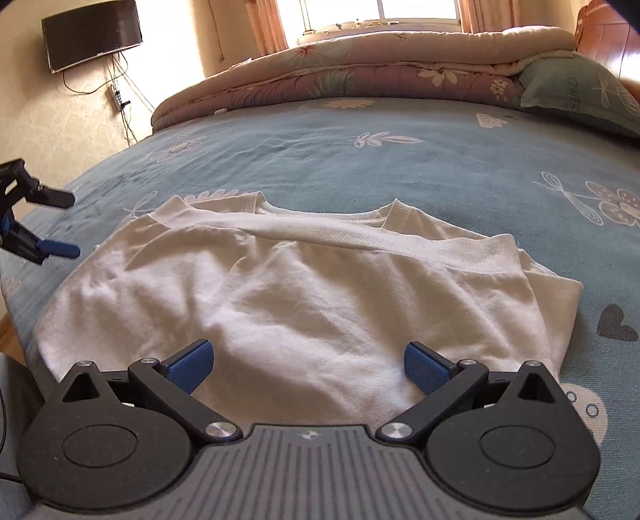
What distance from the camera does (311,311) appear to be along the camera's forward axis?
0.171 m

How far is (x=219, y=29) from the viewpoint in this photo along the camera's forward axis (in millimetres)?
1913

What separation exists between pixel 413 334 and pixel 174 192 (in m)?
0.416

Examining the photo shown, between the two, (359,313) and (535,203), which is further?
(535,203)

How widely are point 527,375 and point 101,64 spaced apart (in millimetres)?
2258

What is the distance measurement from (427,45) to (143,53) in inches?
75.83

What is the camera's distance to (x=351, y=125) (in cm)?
52.9

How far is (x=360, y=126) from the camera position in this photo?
51.6 centimetres

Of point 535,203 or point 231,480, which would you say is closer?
point 231,480

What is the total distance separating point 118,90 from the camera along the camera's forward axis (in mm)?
1370

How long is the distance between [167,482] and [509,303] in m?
0.177

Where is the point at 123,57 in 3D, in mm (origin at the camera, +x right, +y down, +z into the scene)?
(-1249, -1462, 1301)

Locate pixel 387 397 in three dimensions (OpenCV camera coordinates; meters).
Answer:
(0.035, 0.055, 0.124)

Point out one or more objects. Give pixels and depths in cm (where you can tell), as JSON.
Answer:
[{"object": "cream sweatshirt", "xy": [280, 296], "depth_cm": 18.5}, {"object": "bed", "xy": [400, 160], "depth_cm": 35.9}, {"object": "rolled floral quilt", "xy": [360, 68], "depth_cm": 76.4}, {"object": "pillow", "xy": [572, 92]}, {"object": "neckline", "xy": [332, 216]}]

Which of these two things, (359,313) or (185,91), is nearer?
(359,313)

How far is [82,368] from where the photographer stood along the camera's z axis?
71 mm

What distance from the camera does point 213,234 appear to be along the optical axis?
0.248m

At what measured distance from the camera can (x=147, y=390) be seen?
6.9 cm
